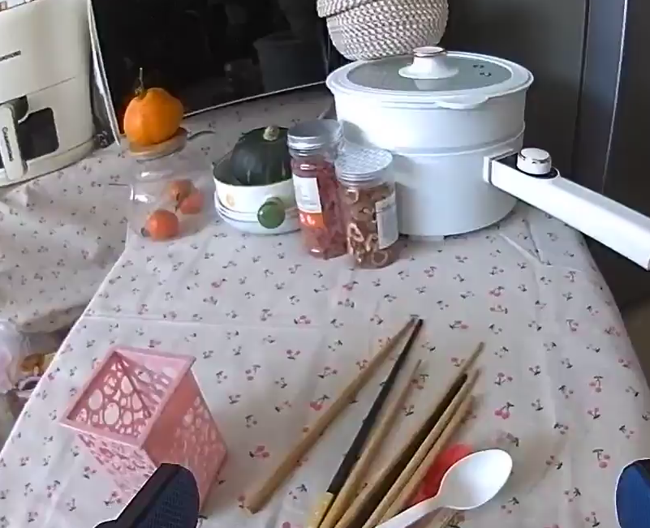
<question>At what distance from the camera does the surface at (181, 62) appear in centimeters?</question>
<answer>68</answer>
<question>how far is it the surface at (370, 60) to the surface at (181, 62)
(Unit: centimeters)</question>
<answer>28</answer>
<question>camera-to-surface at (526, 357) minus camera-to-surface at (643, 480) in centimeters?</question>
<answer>33</answer>
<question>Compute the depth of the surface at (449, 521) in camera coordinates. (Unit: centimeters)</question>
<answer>29</answer>
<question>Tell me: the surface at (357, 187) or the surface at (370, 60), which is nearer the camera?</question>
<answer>surface at (357, 187)</answer>
